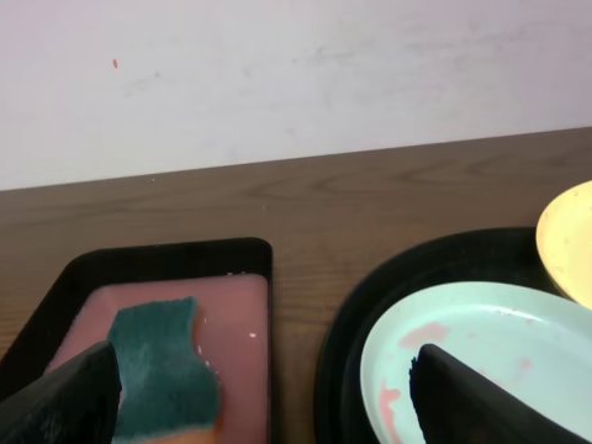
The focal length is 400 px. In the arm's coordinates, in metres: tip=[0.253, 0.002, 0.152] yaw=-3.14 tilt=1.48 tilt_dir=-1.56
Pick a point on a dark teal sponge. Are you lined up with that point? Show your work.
Dark teal sponge: at (170, 405)
Spot straight below the gripper: below the picture
Gap right in the picture ~ -0.070 m
Gap up in the picture ~ 0.083 m
Picture right, in the arm's axes = (cos(yaw), sin(yaw)) = (cos(-3.14), sin(-3.14)) = (-1.000, -0.002)
Picture up, in the arm's axes = (-sin(yaw), cos(yaw)) = (0.002, -1.000)
Move = gap right * picture right + gap up * picture up = -0.070 * (-1.000, -0.002) + 0.083 * (0.002, -1.000) = (0.070, -0.083) m
Target = tip + move = (0.253, 0.002) + (0.070, -0.083) = (0.323, -0.081) m
Distance to move = sqrt(0.070**2 + (-0.083)**2) = 0.109 m
Lined up (within 0.02 m)? 0.109 >= 0.02, so no
